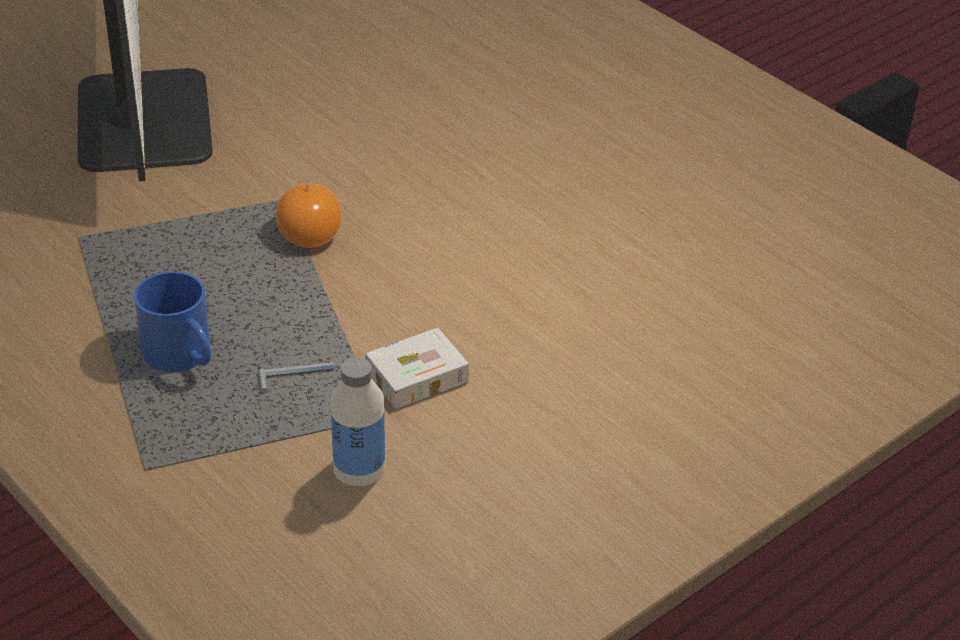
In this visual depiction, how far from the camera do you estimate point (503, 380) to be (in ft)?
6.20

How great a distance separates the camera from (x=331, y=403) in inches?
67.49

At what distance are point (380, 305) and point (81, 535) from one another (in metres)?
0.46

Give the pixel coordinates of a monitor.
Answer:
(163, 106)

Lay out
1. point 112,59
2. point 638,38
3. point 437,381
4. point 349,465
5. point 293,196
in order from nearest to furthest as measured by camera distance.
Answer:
point 349,465
point 437,381
point 293,196
point 112,59
point 638,38

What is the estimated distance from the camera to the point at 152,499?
5.716 feet

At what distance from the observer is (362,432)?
1.72 meters

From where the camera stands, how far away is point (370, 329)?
1.95 meters

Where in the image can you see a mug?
(173,321)

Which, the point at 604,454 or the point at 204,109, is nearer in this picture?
the point at 604,454

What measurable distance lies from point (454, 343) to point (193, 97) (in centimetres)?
59.5

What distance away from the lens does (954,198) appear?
217.2 cm

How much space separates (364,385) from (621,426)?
307 mm

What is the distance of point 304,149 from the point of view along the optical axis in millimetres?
2222

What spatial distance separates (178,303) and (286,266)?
16.4 centimetres

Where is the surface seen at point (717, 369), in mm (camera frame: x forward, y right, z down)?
(1913, 264, 55)

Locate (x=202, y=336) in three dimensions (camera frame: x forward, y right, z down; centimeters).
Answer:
(183.4, -29.6, 1.8)

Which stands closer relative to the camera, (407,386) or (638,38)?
(407,386)

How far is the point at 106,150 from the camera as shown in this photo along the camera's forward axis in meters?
2.19
